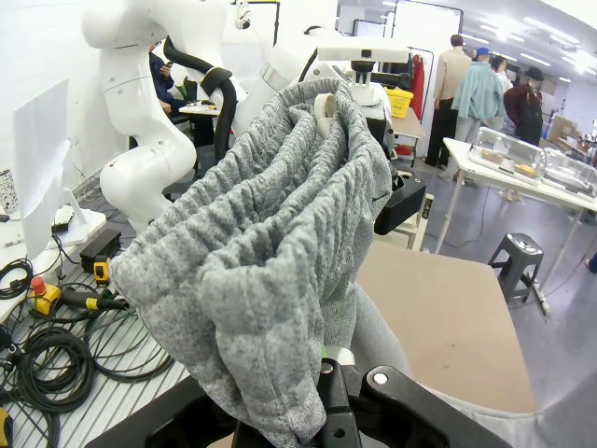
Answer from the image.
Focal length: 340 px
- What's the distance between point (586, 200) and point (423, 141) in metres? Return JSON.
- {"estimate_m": 3.07}
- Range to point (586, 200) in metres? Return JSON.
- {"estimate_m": 1.45}
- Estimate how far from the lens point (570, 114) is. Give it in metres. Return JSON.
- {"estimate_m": 4.41}
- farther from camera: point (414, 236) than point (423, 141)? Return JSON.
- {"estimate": false}
